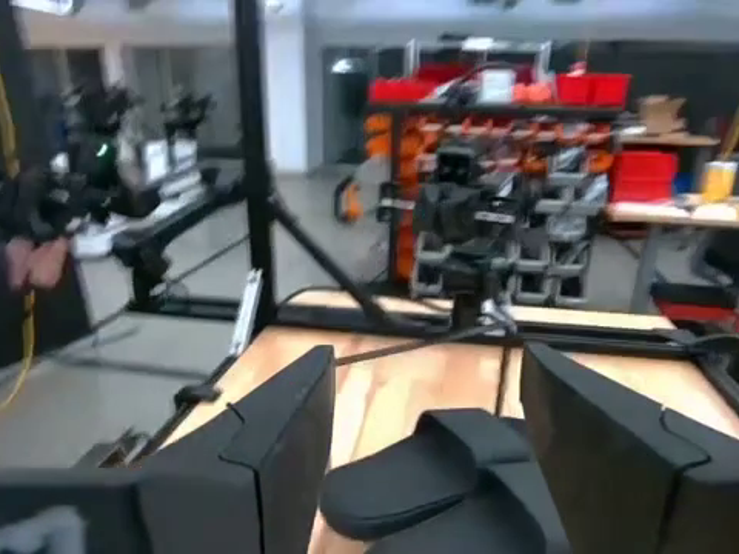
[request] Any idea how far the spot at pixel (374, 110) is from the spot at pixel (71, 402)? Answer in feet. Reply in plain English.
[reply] Measured point to point, the spot at pixel (374, 110) and the spot at pixel (71, 402) are 6.5 feet apart.
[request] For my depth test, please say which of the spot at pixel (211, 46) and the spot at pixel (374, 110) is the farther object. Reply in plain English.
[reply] When the spot at pixel (211, 46) and the spot at pixel (374, 110) are compared by camera distance, the farther is the spot at pixel (211, 46).
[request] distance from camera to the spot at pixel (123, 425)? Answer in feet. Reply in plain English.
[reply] Relative to the camera, the spot at pixel (123, 425) sits at a depth of 6.3 feet.
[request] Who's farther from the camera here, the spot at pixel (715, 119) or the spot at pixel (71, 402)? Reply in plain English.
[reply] As for the spot at pixel (715, 119) and the spot at pixel (71, 402), the farther away is the spot at pixel (715, 119).
